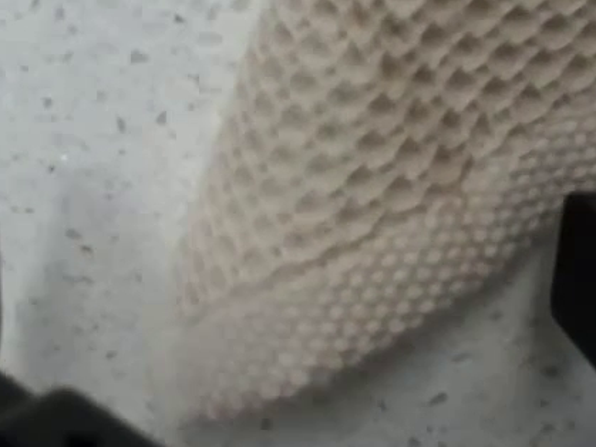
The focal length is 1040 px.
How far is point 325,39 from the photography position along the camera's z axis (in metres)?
0.151

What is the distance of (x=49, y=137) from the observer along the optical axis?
0.594ft

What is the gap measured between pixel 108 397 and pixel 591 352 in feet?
0.276

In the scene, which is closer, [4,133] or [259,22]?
[259,22]

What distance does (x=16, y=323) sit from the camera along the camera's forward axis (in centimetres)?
19.2

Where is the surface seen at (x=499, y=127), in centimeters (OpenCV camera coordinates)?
(2.8, -1.4, 15.5)

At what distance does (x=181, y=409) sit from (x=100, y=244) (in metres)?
0.033

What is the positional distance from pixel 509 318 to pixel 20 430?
0.117 m

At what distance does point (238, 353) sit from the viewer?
16.5 cm

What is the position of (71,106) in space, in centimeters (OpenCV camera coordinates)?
(-4.0, -2.1, 18.0)

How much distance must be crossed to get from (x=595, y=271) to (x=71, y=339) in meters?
0.090

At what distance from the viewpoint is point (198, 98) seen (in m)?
0.180

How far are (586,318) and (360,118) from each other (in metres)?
0.045

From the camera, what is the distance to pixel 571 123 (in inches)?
6.26

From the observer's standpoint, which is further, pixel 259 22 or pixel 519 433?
pixel 519 433

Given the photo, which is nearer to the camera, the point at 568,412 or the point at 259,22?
the point at 259,22

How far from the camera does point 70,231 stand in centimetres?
18.7

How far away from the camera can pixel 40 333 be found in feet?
0.632

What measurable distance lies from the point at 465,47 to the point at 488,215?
0.081 feet

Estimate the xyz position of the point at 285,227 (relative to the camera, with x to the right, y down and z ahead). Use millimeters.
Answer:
(-2, 0, 158)

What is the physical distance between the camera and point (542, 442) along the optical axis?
200mm
